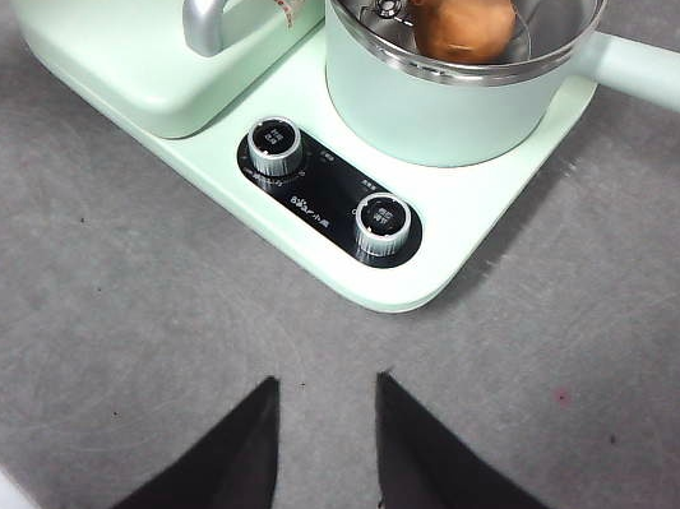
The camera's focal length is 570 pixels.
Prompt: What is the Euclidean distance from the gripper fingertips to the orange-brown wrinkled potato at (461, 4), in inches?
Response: 10.7

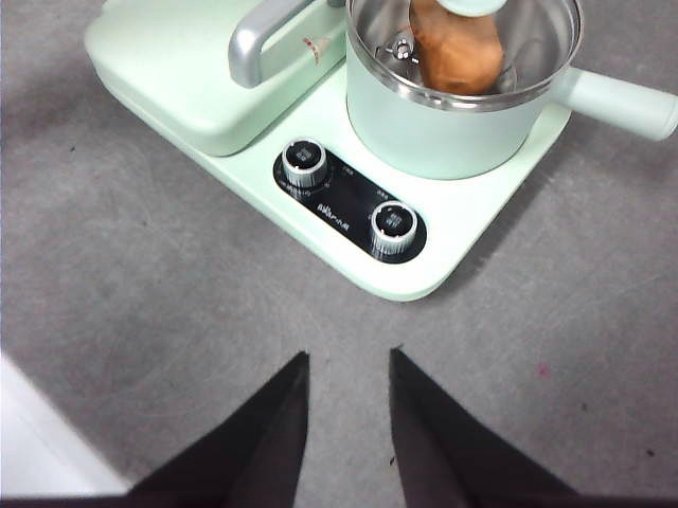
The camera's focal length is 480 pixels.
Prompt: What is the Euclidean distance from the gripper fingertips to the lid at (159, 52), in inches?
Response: 13.7

